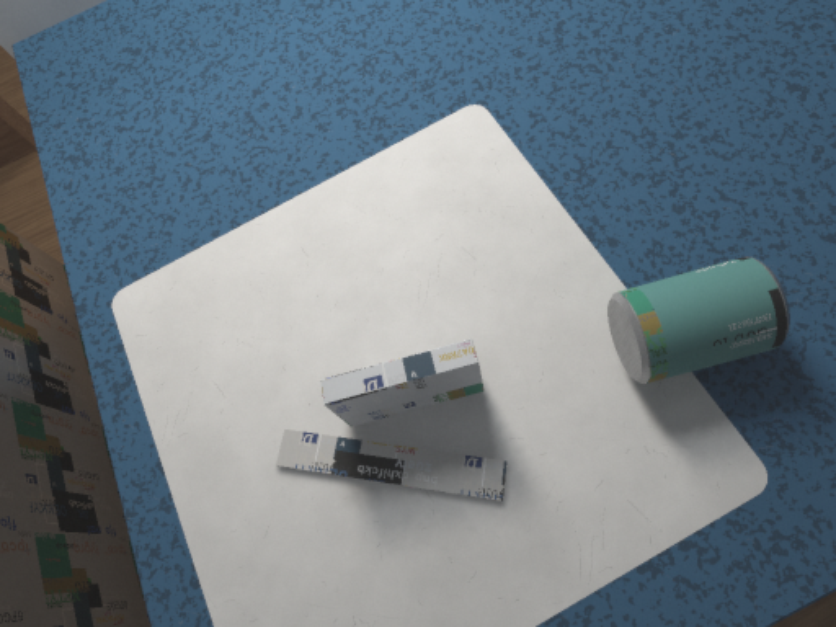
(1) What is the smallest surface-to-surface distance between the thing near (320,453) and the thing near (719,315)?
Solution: 4.7 inches.
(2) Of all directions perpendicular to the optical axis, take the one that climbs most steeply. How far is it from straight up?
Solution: 66°.
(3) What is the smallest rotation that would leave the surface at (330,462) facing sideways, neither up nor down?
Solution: 89°.
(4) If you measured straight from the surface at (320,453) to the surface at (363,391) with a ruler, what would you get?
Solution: 3.8 inches.
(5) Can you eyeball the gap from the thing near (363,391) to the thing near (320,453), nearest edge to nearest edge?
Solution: 0.4 inches.
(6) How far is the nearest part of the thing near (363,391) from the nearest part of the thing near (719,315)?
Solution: 4.5 inches.
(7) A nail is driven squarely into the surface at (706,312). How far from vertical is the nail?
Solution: 12°.
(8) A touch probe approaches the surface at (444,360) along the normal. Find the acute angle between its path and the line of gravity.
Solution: 0°.
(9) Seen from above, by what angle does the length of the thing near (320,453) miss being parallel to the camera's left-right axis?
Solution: 9°.
